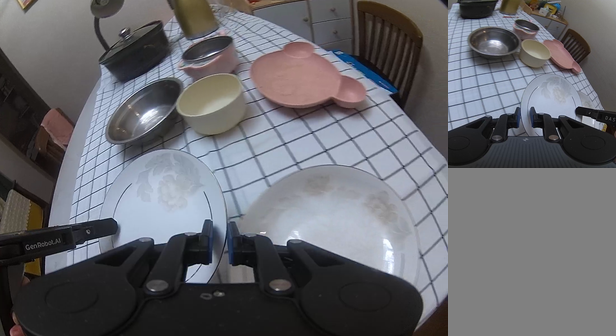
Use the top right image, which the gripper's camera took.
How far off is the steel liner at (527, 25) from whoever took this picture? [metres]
0.423m
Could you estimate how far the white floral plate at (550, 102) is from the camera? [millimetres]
179mm
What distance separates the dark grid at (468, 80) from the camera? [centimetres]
23.1cm
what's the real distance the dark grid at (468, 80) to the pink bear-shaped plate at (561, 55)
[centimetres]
42.9cm
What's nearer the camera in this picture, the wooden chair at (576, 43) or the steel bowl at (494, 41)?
the steel bowl
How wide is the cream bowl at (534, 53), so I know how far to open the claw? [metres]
0.094m
